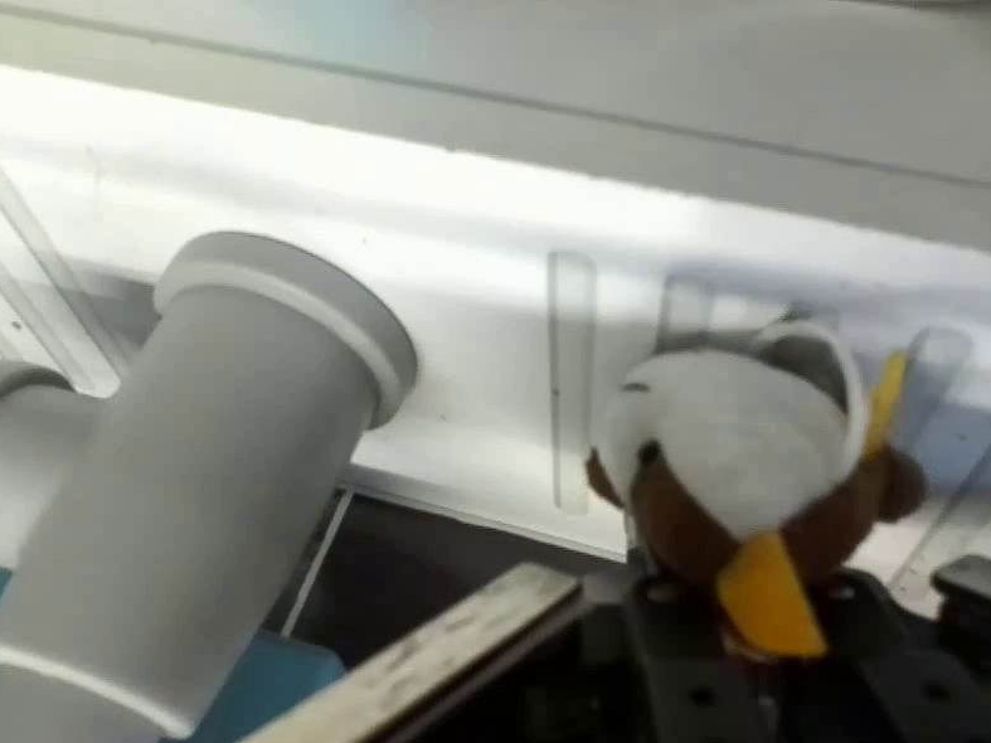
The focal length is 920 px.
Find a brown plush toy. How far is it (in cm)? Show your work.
Position in the image: (754, 480)
Opposite edges: (627, 375), (869, 530)
Size in pixels = sqrt((869 - 627)^2 + (530 - 375)^2) = 287 px
Real size ≈ 4.3 cm
Distance = focal length * real size / size in pixels = 920 * 4.3 / 287 = 13.8 cm
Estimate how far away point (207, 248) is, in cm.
16.2
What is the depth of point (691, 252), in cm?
13.4
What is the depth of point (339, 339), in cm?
16.6
